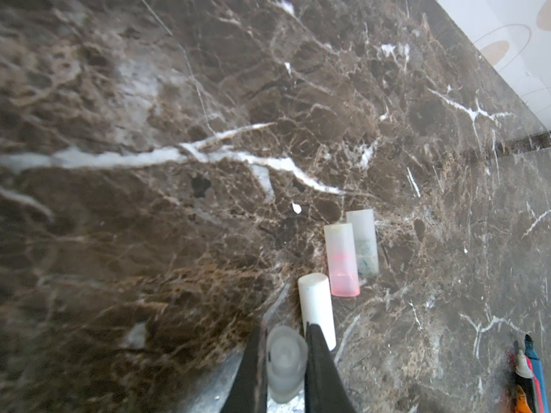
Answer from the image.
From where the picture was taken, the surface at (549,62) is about 35.8 cm away.
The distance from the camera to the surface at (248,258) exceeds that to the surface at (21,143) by 3.4 cm.
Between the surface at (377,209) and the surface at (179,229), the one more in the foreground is the surface at (179,229).
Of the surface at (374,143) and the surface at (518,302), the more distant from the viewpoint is the surface at (518,302).
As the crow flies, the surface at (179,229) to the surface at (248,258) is 3.2 cm.
